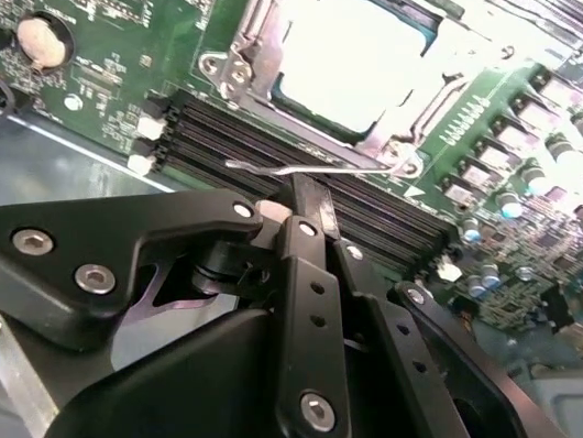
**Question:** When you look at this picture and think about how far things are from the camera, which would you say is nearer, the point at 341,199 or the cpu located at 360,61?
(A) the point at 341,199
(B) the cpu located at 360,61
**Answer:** B

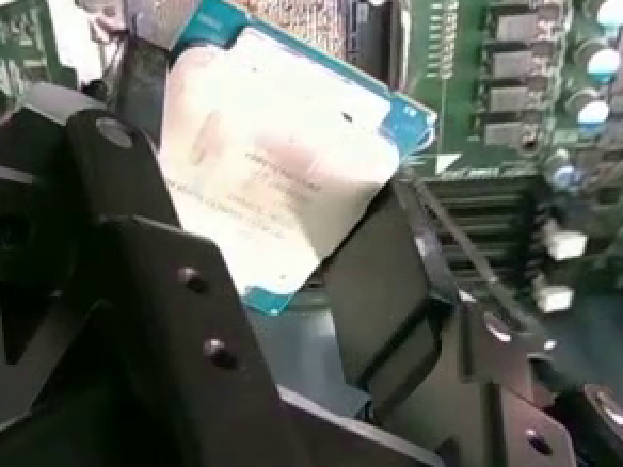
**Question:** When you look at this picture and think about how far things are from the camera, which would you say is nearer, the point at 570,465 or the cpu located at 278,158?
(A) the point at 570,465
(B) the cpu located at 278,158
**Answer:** A

